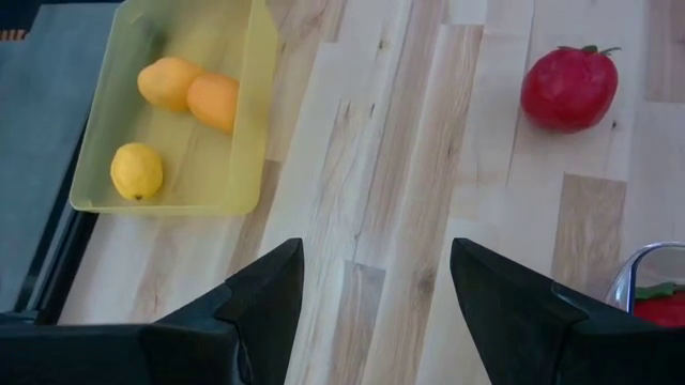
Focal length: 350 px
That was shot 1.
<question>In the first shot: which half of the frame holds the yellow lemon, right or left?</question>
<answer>left</answer>
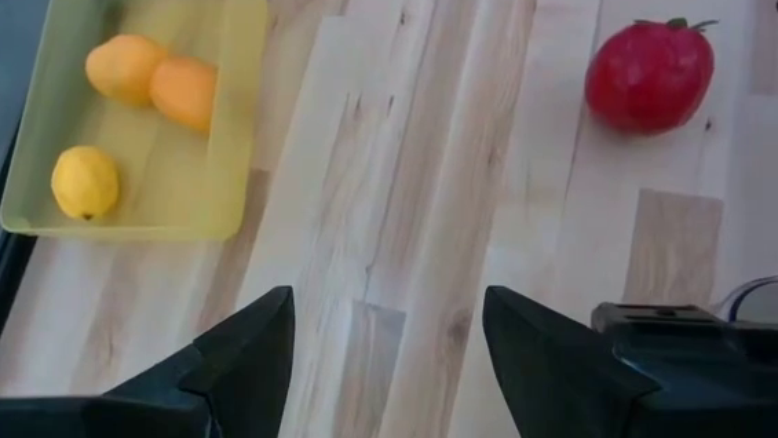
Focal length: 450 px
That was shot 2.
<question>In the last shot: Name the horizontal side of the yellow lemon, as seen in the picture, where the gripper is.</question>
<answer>right</answer>
